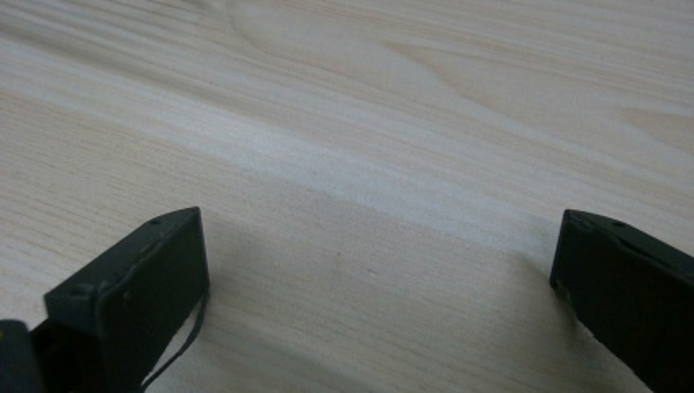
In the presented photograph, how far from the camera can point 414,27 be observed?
0.147 metres

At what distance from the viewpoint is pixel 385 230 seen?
0.108 meters

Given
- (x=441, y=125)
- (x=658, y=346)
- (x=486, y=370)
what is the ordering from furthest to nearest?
(x=441, y=125)
(x=486, y=370)
(x=658, y=346)

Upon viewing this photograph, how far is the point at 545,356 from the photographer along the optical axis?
9.2cm

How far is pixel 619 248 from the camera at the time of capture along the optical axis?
6.6 cm

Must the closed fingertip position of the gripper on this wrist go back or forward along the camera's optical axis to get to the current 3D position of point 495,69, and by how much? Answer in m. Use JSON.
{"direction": "forward", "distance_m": 0.024}

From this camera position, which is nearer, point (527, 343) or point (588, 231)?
point (588, 231)

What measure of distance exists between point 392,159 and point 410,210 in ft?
0.062

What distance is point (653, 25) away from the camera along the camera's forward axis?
14.7 cm

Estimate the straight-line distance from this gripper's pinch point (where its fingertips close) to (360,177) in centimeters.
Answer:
1.4

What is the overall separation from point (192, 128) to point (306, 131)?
0.040m

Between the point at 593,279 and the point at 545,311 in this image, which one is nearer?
the point at 593,279

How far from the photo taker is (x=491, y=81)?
0.133m

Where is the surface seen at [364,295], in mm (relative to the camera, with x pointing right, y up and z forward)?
(5, -28, 99)

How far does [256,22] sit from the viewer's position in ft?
0.488

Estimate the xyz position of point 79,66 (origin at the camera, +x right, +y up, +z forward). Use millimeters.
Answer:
(-104, 51, 138)

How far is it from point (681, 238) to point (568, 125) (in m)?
0.047

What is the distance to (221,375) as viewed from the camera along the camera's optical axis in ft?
0.297

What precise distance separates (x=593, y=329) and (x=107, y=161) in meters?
0.145

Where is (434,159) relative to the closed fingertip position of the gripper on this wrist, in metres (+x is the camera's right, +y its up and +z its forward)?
(0.020, 0.019, 0.006)

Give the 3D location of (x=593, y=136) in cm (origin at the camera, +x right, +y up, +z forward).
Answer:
(8.5, 2.1, 12.2)

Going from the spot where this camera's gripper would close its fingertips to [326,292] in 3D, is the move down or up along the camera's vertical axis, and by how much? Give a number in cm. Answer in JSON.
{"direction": "down", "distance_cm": 2.0}

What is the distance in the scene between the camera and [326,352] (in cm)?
9.3

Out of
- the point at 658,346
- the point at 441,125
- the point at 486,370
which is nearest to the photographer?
the point at 658,346

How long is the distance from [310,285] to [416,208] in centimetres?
4.0
